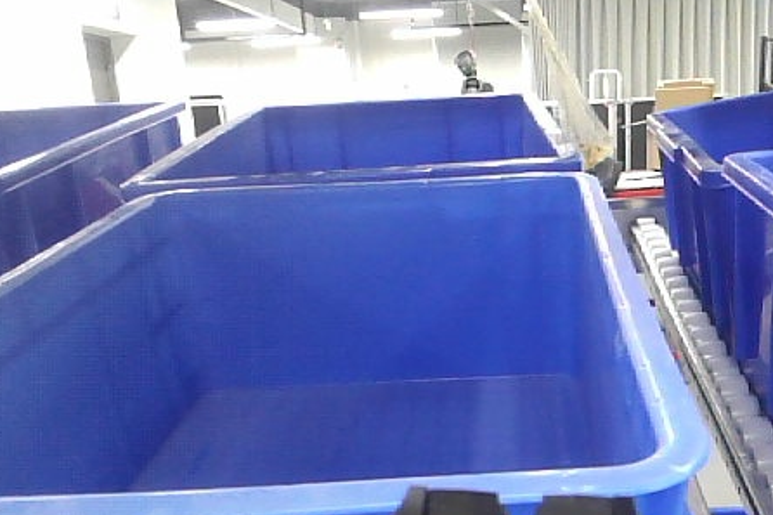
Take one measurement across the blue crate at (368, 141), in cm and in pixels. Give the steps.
Actual span ≈ 35.1 cm
Opposite edges: (175, 153), (559, 131)
Apparent span = √((559 - 175)² + (153 - 131)²) = 385 px
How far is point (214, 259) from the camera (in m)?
0.63
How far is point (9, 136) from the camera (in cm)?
109.1
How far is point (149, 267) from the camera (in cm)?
59.2
